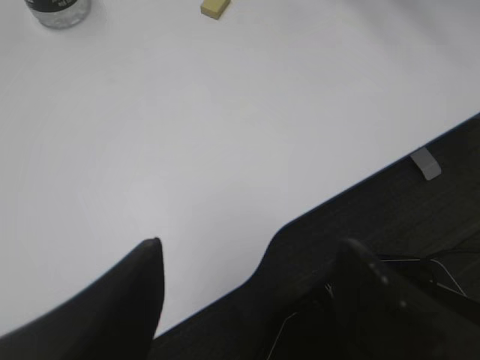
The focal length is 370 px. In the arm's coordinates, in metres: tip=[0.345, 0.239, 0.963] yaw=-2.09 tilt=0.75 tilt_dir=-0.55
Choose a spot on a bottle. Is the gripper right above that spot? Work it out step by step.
Bottle: pixel (55, 14)
Where the gripper would land: (235, 293)
Offset right in the image ≈ -0.187 m
Offset up in the image ≈ 0.264 m
Image right, in the arm's axes = (cos(yaw), sin(yaw)) = (cos(-2.09), sin(-2.09)) = (-0.496, -0.868)
Image up, in the arm's axes = (-sin(yaw), cos(yaw)) = (0.868, -0.496)
Move = offset right × image right + offset up × image up = -0.187 × (-0.496, -0.868) + 0.264 × (0.868, -0.496) = (0.322, 0.031) m
New position = tip + move = (0.345, 0.239) + (0.322, 0.031) = (0.667, 0.270) m
Length of the move = √(0.322² + 0.031²) = 0.323 m
Lined up (within 0.02 m)? 0.323 ≥ 0.02, so no
